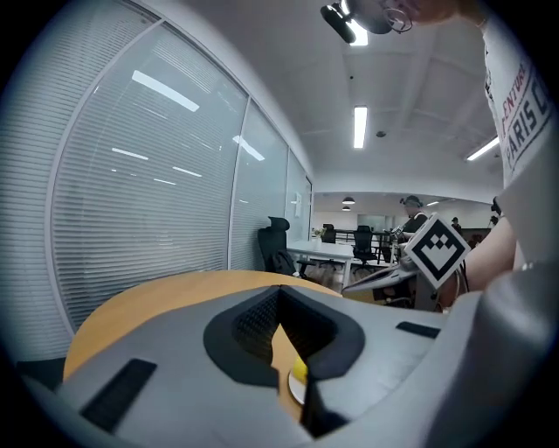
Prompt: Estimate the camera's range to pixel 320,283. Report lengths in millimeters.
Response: Its depth is about 2339 millimeters.

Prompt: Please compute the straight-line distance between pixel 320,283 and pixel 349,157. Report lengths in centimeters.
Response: Roughly 354.6 centimeters.

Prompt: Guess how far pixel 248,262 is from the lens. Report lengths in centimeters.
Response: Depth: 127.4 centimeters.

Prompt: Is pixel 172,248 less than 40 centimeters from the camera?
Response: no

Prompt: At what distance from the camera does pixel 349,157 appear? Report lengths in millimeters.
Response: Somewhere near 3427 millimeters.

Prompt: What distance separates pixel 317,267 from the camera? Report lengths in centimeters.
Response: Roughly 328.0 centimeters.

